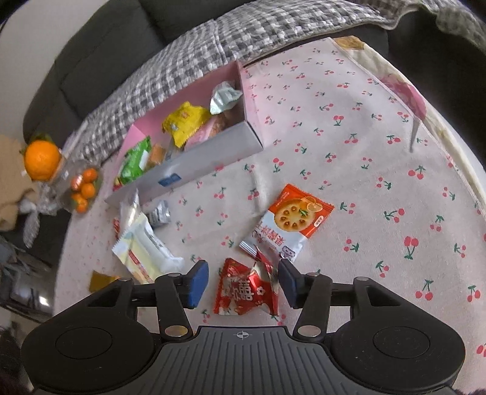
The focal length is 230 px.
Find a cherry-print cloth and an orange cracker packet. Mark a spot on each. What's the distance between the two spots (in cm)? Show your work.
Cherry-print cloth: at (405, 224), depth ≈ 14.1 cm
Orange cracker packet: at (296, 214), depth ≈ 18.2 cm
Offset in the image plane ≈ 8.1 cm
Depth offset = 18.2 - 14.1 = 4.1 cm
Distance = √(offset in the image plane² + depth offset²) = √(8.1² + 4.1²) = 9.1 cm
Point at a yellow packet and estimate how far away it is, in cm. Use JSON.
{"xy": [188, 118], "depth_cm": 27.9}
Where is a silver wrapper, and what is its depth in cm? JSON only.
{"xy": [159, 217], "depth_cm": 26.0}
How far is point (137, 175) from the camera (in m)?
0.314
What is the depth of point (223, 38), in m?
0.362
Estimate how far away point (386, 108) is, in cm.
19.3
